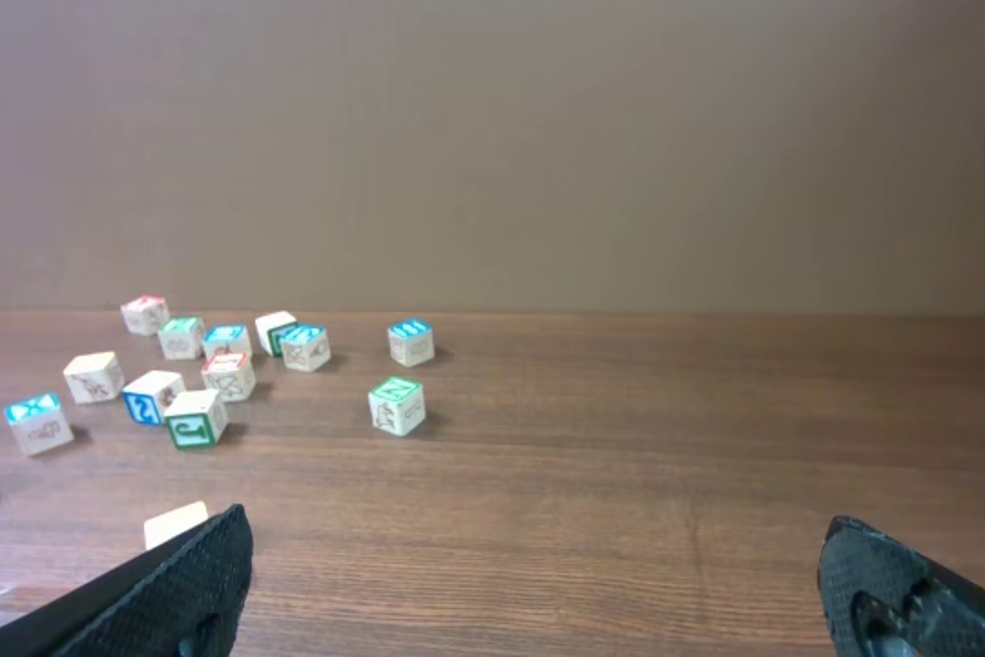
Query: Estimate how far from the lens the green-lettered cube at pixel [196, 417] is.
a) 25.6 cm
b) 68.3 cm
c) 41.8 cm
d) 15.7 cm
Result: c)
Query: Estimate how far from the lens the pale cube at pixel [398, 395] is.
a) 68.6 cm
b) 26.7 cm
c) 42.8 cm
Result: c)
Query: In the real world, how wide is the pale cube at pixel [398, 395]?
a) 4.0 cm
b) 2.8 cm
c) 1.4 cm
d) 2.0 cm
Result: a)
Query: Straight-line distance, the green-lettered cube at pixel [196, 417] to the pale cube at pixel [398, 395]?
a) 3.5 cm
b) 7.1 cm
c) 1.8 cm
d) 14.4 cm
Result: d)
